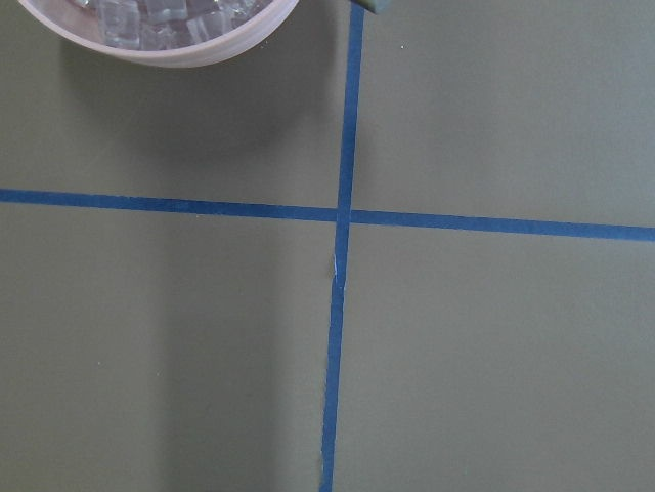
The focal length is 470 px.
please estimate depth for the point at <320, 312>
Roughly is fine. 14 inches
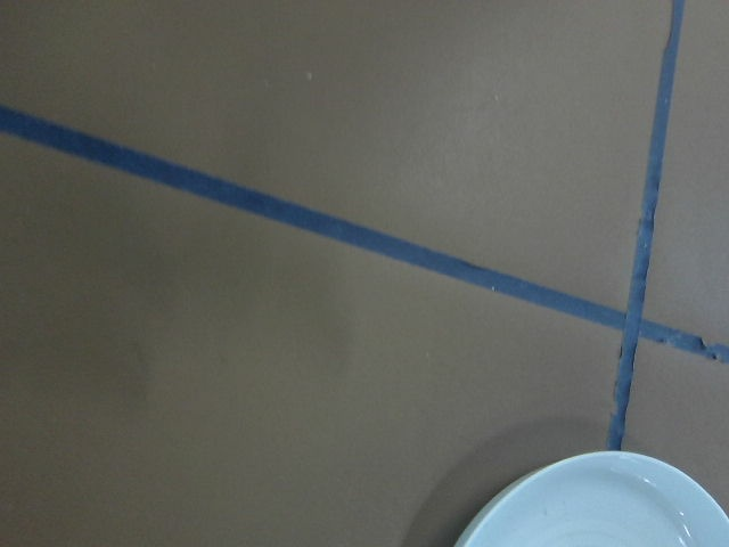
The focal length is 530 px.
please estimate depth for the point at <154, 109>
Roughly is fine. 9 inches
